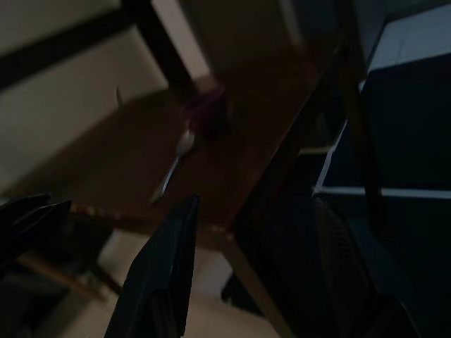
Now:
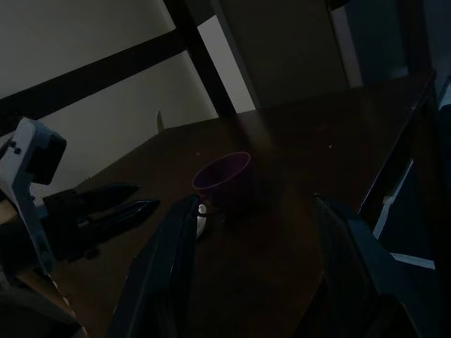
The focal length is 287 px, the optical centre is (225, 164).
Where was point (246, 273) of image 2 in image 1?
[229, 154]
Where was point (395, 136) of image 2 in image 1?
[320, 68]
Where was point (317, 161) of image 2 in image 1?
[269, 92]
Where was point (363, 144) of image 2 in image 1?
[300, 76]
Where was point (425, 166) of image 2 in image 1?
[347, 101]
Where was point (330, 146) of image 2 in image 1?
[278, 83]
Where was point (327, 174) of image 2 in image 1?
[277, 97]
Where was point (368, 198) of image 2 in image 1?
[303, 103]
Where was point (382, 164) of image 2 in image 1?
[312, 84]
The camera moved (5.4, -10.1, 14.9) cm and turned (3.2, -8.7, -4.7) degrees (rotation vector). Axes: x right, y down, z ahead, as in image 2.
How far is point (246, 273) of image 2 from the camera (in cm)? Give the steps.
In image 1: (229, 154)
Lens distortion: small
Without the rotation = (229, 154) rotated by (-3.2, 8.7, 4.7) degrees = (273, 172)
Parallax in y = 172 − 273 = -101 px
Pixels from centre = 172 − 164 = 8 px
Depth = (focal length × move down − pixels from centre × move ahead) / parallax = (287 × (-10.1) − 8 × 14.9) / (-101) = (-2898.7 − 119.2) / (-101) = -3017.9 / (-101) = 29.9 cm
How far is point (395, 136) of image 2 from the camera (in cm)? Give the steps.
In image 1: (320, 68)
Lens distortion: small
Without the rotation = (320, 68) rotated by (-3.2, 8.7, 4.7) degrees = (377, 90)
Parallax in y = 90 − 136 = -46 px
Pixels from centre = 90 − 164 = -74 px
Depth = (focal length × move down − pixels from centre × move ahead) / parallax = (287 × (-10.1) − (-74) × 14.9) / (-46) = (-2898.7 − (-1102.6)) / (-46) = -1796.1 / (-46) = 39.0 cm
